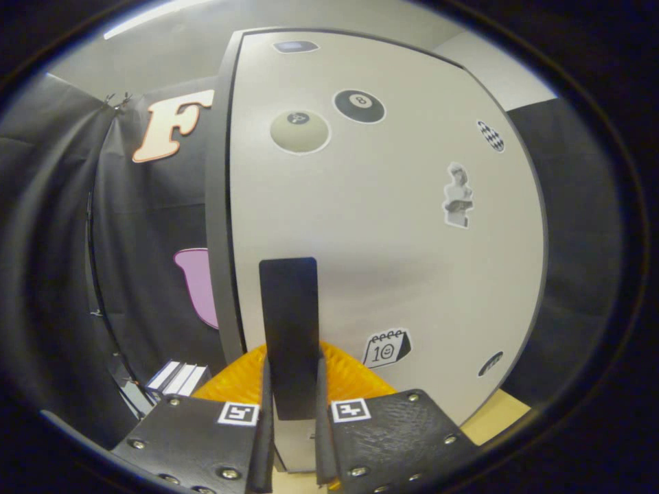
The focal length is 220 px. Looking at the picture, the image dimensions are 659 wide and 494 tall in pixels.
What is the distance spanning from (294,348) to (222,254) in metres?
0.077

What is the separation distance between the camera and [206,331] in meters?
0.553

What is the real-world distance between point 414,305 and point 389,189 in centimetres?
9.6

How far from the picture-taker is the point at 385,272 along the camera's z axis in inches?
5.81

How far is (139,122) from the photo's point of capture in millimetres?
458

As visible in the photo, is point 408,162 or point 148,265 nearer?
point 408,162

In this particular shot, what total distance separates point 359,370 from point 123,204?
81.9 centimetres

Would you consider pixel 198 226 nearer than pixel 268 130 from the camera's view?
No

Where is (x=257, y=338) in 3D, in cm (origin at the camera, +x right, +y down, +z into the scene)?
(-4.5, 6.9, 13.0)

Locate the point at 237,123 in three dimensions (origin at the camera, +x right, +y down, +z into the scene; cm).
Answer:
(-6.1, -10.2, 12.8)

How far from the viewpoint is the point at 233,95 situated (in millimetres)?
127

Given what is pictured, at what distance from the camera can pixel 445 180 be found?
0.511 ft

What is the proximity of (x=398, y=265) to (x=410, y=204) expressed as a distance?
0.163 ft

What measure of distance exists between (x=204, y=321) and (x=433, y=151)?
687mm

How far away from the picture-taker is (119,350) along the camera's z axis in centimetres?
50.1

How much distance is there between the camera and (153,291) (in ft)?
1.737

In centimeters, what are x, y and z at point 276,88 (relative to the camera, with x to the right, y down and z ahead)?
(-3.5, -14.7, 13.4)

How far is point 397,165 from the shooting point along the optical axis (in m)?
0.148

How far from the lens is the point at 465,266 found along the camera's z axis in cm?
16.1

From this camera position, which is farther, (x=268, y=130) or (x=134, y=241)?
(x=134, y=241)

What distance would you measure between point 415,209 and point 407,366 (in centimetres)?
14.2
